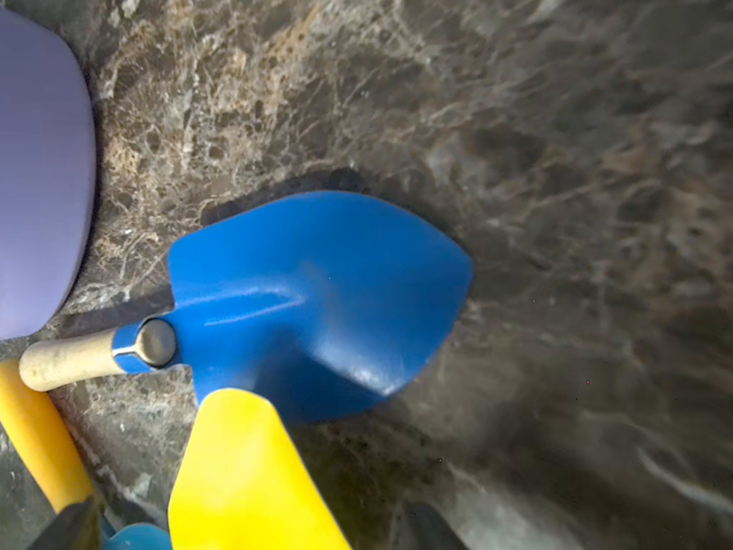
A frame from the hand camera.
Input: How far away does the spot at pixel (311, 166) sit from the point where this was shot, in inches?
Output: About 5.6 inches from the camera.
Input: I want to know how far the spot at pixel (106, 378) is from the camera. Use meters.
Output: 0.201 meters or so.
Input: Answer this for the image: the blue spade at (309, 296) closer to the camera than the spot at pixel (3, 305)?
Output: yes
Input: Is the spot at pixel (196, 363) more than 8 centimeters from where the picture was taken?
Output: yes
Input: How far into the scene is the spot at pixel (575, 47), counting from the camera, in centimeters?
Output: It's roughly 11.0 centimeters from the lens.
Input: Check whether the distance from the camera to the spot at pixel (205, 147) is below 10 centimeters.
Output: no
